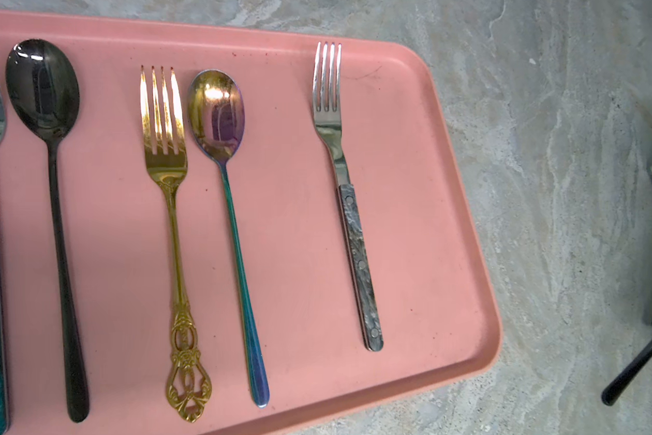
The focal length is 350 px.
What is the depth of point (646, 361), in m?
0.331
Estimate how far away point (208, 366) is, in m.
0.216
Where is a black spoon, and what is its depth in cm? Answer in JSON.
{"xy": [43, 88], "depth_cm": 20.8}
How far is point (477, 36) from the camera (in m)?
0.363
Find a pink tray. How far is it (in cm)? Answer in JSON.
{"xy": [428, 276], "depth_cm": 27.8}
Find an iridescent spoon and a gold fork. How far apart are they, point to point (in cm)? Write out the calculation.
Iridescent spoon: pixel (218, 114), depth ≈ 23.2 cm
Gold fork: pixel (170, 179), depth ≈ 23.0 cm
Difference across the image ≈ 5.2 cm
Depth difference = 23.2 - 23.0 = 0.2 cm
Straight-line distance = sqrt(difference across the image^2 + depth difference^2) = sqrt(5.2^2 + 0.2^2) = 5.2 cm
